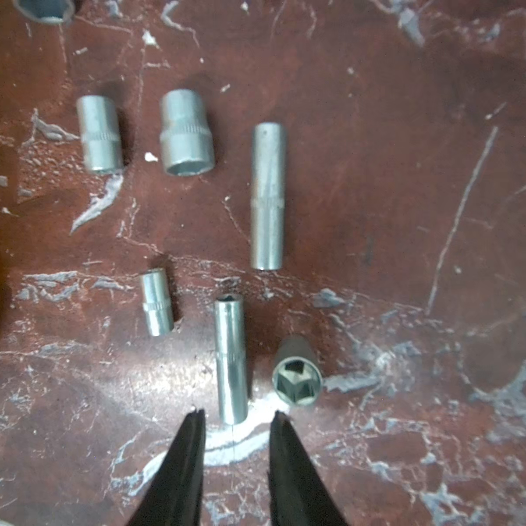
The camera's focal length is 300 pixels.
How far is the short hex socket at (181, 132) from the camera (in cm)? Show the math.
True size ≈ 1.7 cm
Edges: (160, 134), (209, 130)
Size in pixels = √((209 − 160)² + (134 − 130)²) = 49 px
Depth = focal length × true size / size in pixels = 300 × 1.7 / 49 = 10.4 cm
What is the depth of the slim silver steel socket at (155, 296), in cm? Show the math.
True size ≈ 2.5 cm
Edges: (151, 269), (161, 335)
Size in pixels = √((161 − 151)² + (335 − 269)²) = 67 px
Depth = focal length × true size / size in pixels = 300 × 2.5 / 67 = 11.2 cm
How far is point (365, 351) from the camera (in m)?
0.114
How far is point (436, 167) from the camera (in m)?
0.100
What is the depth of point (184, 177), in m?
0.117
